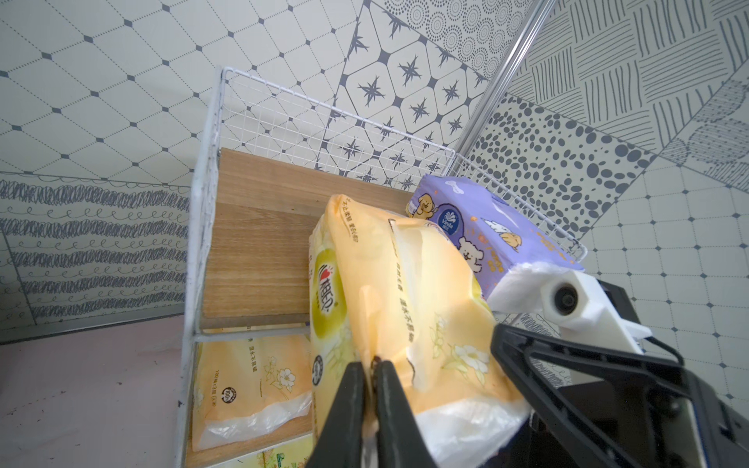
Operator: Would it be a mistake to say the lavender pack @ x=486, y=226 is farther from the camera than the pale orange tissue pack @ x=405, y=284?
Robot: no
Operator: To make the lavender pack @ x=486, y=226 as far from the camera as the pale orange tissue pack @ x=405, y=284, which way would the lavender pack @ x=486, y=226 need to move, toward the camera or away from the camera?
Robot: toward the camera
